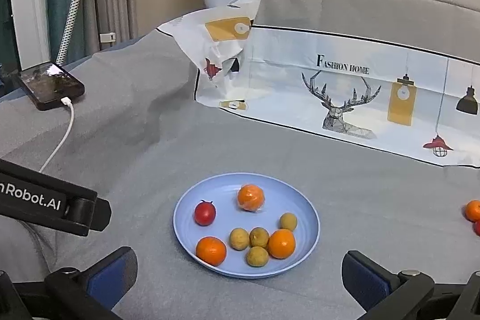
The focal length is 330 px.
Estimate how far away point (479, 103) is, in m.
0.609
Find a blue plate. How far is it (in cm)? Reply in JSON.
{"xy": [219, 189], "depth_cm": 50.2}
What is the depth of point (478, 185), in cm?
52.6
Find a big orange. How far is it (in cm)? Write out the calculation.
Position in the image: (281, 243)
Edges: (281, 229), (281, 259)
Apparent size = 259 - 229 = 30 px
Physical size ~ 3.7 cm
Distance from the camera = focal length * physical size / apparent size = 330 * 3.7 / 30 = 40.7 cm
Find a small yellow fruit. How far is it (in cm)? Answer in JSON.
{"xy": [239, 239], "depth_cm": 40.8}
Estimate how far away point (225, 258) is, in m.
0.387
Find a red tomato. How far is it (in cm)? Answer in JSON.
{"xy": [204, 213], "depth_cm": 44.1}
